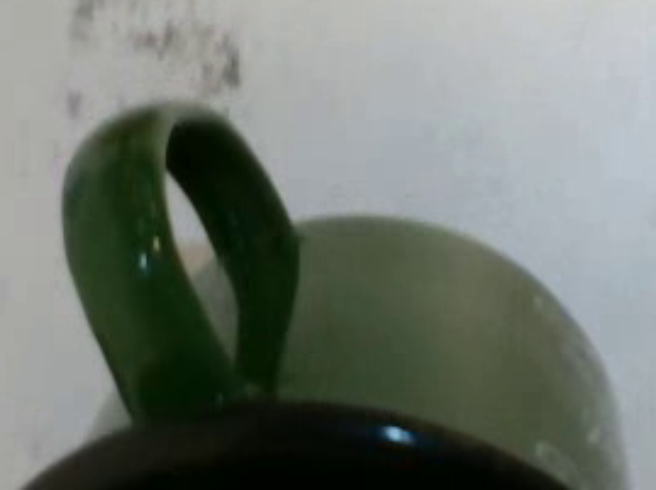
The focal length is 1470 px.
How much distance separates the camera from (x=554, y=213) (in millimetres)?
275

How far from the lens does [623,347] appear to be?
272mm

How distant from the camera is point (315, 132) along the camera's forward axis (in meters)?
0.281

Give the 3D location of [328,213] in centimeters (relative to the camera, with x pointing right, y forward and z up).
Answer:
(0.0, 27.8, 0.6)

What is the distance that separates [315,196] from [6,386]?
7.0 centimetres

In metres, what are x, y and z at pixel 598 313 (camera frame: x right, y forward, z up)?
(0.050, 0.273, -0.013)

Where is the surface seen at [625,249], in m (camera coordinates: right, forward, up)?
(0.055, 0.273, -0.001)

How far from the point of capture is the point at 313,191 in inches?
11.04

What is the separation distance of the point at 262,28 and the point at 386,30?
24mm

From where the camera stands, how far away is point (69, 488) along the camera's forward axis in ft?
0.474

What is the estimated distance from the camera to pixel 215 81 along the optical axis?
284 millimetres

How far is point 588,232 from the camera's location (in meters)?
0.274

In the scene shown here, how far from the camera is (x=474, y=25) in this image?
27.9 centimetres

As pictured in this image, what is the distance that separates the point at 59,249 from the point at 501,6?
9.5cm

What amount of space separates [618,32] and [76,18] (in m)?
0.102

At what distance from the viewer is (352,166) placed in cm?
28.0
